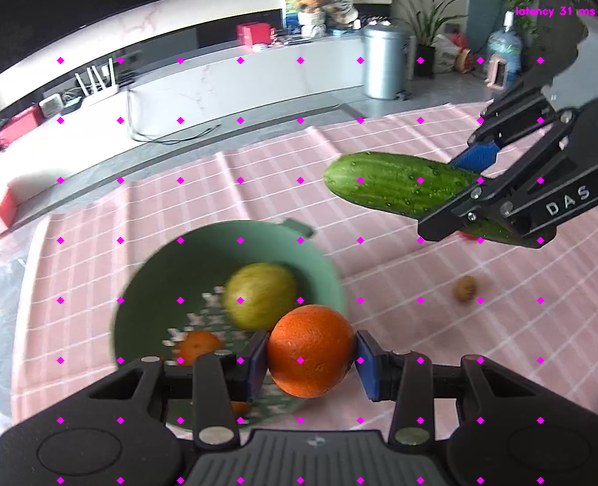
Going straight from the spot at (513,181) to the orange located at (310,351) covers 12 cm.
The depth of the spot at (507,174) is 13 cm.
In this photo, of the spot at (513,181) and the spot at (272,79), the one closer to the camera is the spot at (513,181).
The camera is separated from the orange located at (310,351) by 13 cm.
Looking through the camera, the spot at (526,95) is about 16 cm away.
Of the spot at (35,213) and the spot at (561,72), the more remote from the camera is the spot at (35,213).
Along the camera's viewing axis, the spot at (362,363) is 13 cm out.
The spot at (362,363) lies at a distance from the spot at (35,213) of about 173 cm.
